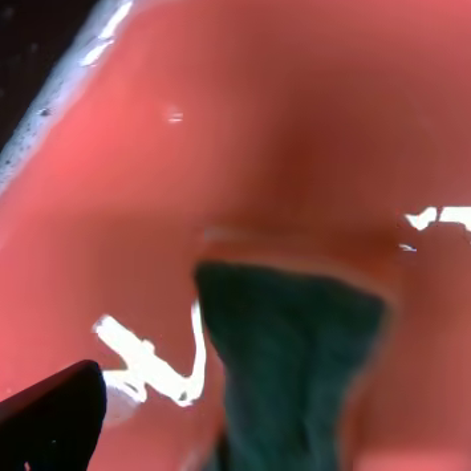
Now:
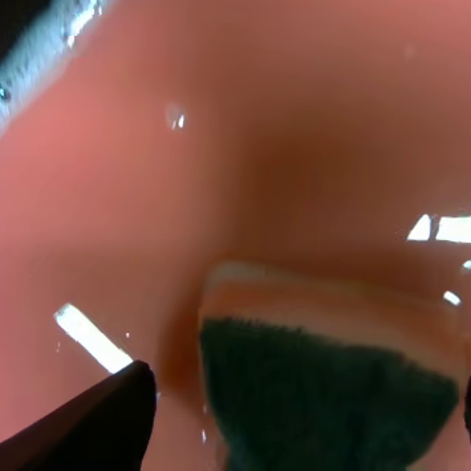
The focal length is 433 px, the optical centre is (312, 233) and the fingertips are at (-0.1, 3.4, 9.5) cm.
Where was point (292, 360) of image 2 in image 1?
[263, 287]
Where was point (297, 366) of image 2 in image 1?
[268, 292]
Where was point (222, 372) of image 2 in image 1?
[212, 299]
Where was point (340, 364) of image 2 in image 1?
[293, 287]
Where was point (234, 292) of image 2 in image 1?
[221, 245]
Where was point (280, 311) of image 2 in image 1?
[254, 256]
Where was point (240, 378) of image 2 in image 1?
[226, 303]
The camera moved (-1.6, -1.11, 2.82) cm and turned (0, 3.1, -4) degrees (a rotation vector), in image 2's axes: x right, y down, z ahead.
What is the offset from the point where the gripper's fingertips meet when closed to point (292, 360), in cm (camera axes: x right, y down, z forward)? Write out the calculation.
In image 1: (263, 287)
Lens distortion: small
Corrected for the turn = (263, 287) rotated by (0, -3.1, 4) degrees = (235, 283)
Disparity in y = 283 - 360 = -77 px
Pixels from centre = 283 - 233 = 50 px
Depth = (focal length × move down - pixels from centre × move ahead) / disparity = (433 × (-1.11) - 50 × 2.82) / (-77) = (-480.63 - 141) / (-77) = -621.63 / (-77) = 8.1 cm
Right of the camera = (x - centre x) × depth / focal length = (292 - 312) × 8.1 / 433 = -0.4 cm
Down from the camera = (y - centre y) × depth / focal length = (360 - 233) × 8.1 / 433 = 2.4 cm
Offset = (right, down, depth) - fingertips = (-0.4, 2.4, 8.1) - (-0.1, 3.4, 9.5) = (-0.3, -1.0, -1.4) cm
Between the fingers? maybe
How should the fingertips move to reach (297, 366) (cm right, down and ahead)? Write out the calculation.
In image 1: (268, 292)
Lens distortion: small
Corrected for the turn = (268, 292) rotated by (0, -3.1, 4) degrees = (240, 288)
Disparity in y = 288 - 366 = -78 px
Pixels from centre = 288 - 233 = 55 px
Depth = (focal length × move down - pixels from centre × move ahead) / disparity = (433 × (-1.11) - 55 × 2.82) / (-78) = (-480.63 - 155.1) / (-78) = -635.73 / (-78) = 8.2 cm
Right of the camera = (x - centre x) × depth / focal length = (297 - 312) × 8.2 / 433 = -0.3 cm
Down from the camera = (y - centre y) × depth / focal length = (366 - 233) × 8.2 / 433 = 2.5 cm
Offset = (right, down, depth) - fingertips = (-0.3, 2.5, 8.2) - (-0.1, 3.4, 9.5) = (-0.2, -0.9, -1.3) cm
Between the fingers? maybe
